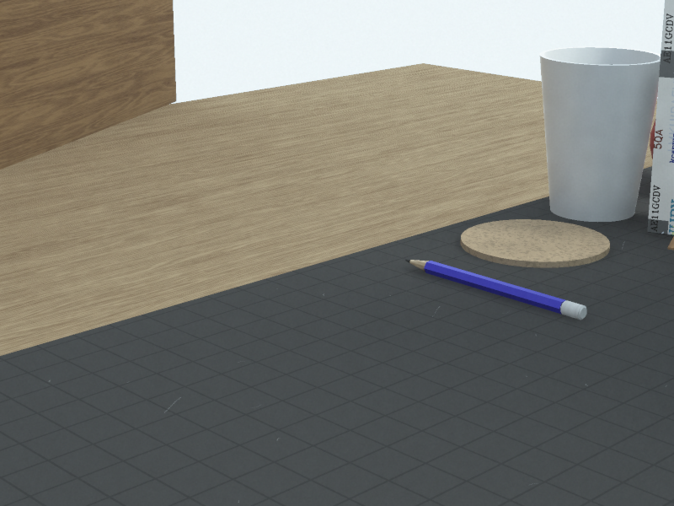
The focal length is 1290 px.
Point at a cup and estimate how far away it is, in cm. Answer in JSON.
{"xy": [597, 128], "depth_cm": 88.6}
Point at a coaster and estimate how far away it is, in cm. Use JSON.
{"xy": [535, 243], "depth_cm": 85.0}
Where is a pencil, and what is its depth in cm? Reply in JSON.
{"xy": [502, 288], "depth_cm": 75.6}
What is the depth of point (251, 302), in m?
0.750
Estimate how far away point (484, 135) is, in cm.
544.0
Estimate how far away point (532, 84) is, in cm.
661.9
